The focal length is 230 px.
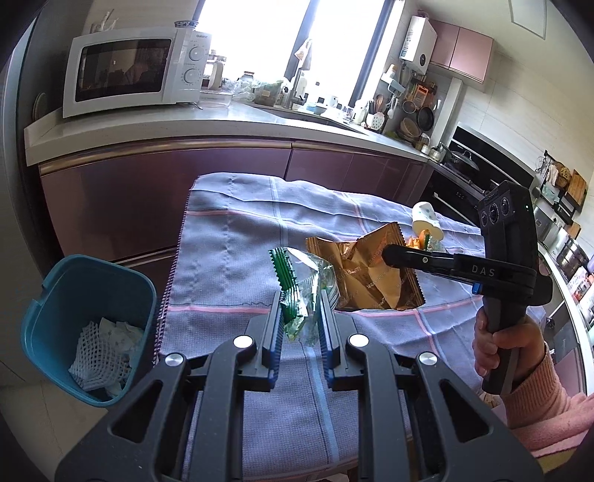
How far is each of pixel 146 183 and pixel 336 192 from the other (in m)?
0.44

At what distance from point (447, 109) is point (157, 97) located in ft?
7.48

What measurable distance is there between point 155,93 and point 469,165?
2001mm

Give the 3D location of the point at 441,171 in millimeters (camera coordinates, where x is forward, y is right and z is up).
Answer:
(1447, 1089, 520)

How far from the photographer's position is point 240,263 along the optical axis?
9.65 inches

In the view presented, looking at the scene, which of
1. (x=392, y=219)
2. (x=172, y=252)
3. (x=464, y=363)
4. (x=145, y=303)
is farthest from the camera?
(x=172, y=252)

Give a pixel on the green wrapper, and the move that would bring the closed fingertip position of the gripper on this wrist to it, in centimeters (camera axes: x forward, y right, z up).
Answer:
[297,282], offset (-0.4, -0.1, 1.1)

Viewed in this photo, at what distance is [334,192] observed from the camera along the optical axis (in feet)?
1.50

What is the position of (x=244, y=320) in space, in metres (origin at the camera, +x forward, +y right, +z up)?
(0.191, -0.050, -0.072)

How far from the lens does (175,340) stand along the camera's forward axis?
0.15m

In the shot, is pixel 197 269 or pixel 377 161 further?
pixel 377 161

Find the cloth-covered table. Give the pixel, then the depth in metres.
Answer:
(230,237), 0.272 metres

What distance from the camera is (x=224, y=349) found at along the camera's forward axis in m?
0.07

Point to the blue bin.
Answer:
[89, 297]

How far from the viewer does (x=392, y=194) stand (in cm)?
141.6

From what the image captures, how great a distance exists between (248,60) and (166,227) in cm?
101.6

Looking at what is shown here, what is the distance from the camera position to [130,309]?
0.28 meters

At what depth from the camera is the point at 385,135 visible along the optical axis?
5.796 feet

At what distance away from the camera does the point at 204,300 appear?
0.19 metres

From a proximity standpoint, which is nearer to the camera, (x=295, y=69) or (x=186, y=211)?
(x=186, y=211)
